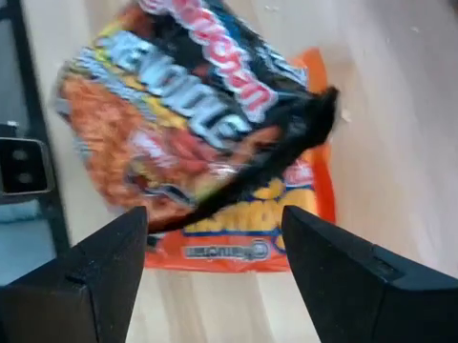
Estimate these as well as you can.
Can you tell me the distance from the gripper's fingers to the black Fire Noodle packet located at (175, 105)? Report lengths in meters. 0.059 meters
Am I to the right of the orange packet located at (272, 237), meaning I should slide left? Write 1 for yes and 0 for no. 0
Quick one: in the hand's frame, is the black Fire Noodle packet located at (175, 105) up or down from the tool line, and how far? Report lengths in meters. up 0.035 meters
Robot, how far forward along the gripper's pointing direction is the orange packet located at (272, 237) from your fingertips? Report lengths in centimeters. 4.0 centimeters
